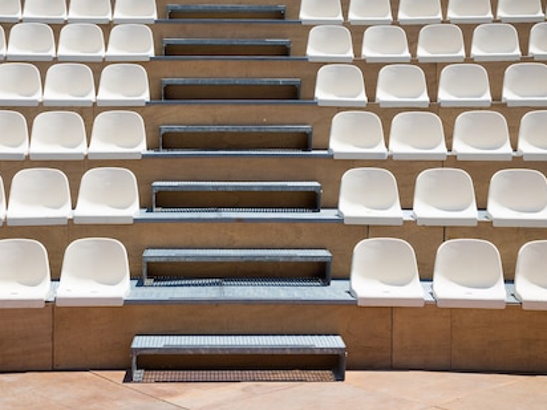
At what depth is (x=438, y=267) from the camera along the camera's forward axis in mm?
4004

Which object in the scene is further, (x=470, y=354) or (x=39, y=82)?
(x=39, y=82)

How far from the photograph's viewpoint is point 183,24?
5907 millimetres

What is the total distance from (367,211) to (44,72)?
92.1 inches

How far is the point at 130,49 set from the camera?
558cm

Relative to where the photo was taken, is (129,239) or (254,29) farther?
(254,29)

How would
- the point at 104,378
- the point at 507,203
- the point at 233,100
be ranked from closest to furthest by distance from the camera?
the point at 104,378, the point at 507,203, the point at 233,100

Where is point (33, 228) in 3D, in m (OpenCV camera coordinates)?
(-1.19, 0.12, 4.18)

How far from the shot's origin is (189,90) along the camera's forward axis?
5.42m

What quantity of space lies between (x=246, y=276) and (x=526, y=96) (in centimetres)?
220

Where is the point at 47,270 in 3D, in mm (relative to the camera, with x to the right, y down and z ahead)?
(-1034, 298, 3835)

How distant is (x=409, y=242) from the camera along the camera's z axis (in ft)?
14.2

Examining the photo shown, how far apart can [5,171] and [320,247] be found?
1.72m

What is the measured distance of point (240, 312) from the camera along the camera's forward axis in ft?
12.7

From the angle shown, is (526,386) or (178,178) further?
(178,178)

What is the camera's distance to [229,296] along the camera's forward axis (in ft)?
12.8

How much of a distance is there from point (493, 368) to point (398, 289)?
1.76 feet

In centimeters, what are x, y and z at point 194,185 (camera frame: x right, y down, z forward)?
(-42, -11, 453)

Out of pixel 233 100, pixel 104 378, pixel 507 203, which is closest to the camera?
pixel 104 378

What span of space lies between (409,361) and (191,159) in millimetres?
1611

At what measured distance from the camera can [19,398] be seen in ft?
11.1

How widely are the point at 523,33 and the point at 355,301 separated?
2.98 metres

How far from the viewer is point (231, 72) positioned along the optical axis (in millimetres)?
5440
